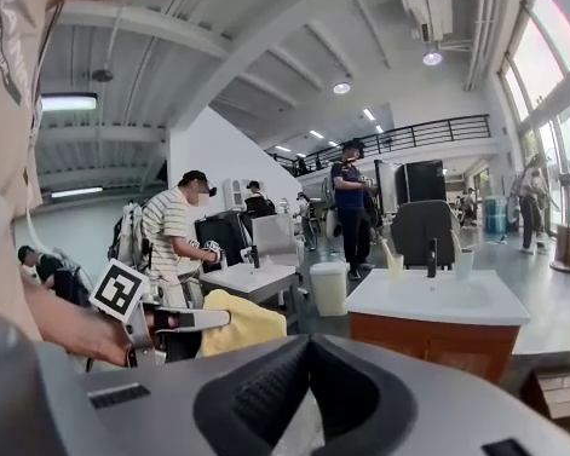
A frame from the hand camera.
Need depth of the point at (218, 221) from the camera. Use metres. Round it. 2.42 metres
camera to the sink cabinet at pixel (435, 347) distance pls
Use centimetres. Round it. 40 centimetres
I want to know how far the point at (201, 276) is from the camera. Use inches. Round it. 54 inches
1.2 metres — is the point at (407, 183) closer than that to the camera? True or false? false
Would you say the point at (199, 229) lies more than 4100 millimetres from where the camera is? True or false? false
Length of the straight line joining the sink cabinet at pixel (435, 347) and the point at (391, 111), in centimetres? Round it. 687 centimetres
